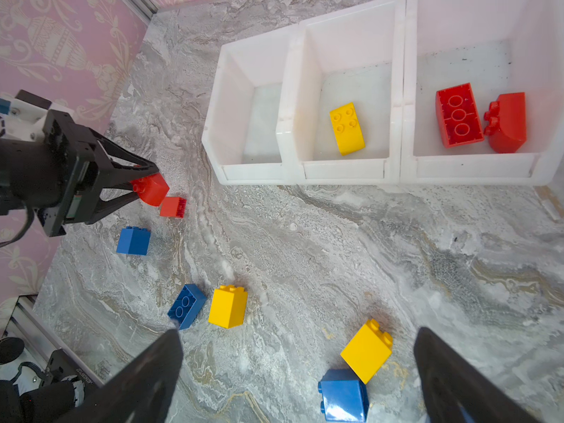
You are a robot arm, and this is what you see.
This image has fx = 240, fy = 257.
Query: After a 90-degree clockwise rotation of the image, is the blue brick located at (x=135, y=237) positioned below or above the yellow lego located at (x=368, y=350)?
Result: above
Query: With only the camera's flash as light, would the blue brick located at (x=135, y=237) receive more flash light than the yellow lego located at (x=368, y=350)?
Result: no
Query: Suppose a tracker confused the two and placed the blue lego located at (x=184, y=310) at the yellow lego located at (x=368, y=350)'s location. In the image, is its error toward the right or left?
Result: right
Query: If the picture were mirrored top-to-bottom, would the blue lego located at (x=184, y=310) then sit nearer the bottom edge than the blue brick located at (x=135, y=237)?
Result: no
